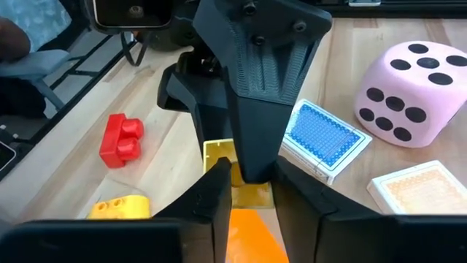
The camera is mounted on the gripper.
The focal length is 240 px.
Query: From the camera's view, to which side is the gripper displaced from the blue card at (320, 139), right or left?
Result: left
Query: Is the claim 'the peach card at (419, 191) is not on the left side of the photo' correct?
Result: yes
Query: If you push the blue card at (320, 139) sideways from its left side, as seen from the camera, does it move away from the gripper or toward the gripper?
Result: away from the gripper
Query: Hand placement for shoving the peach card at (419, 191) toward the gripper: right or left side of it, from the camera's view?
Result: right
